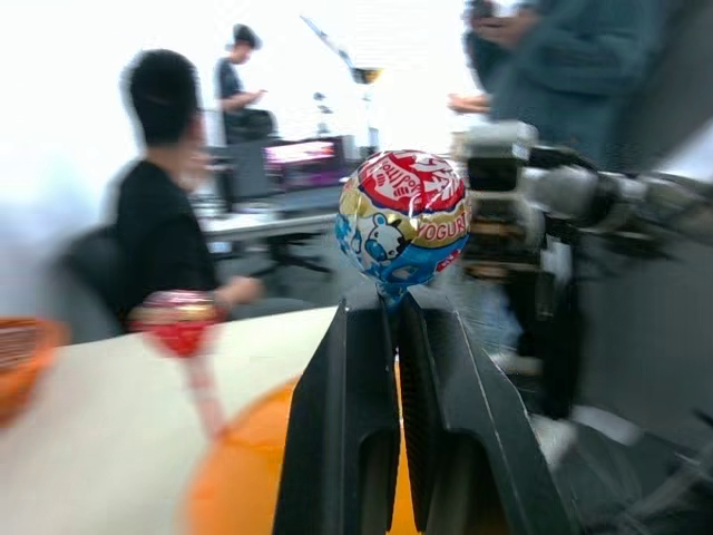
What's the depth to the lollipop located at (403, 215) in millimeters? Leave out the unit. 76
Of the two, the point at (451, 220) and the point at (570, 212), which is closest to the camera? point at (451, 220)
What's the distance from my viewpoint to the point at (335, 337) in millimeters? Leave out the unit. 77
